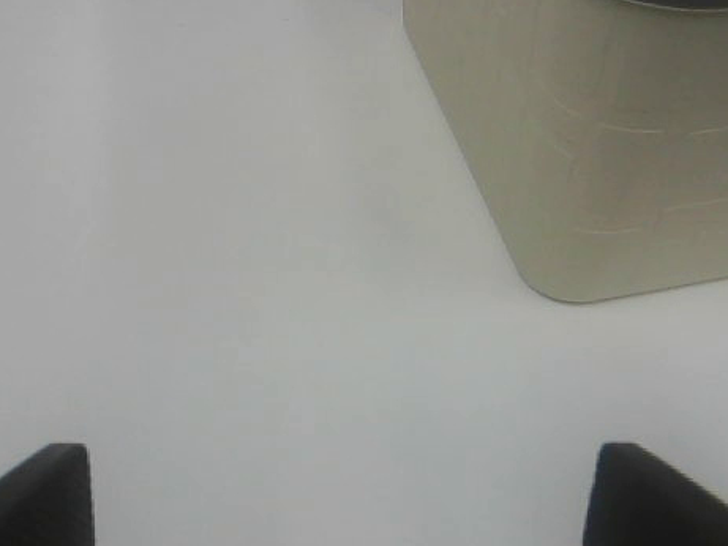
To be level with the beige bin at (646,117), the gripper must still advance 9 inches.
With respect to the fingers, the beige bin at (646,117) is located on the right.
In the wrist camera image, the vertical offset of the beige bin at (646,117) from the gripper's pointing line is 1 inch up.
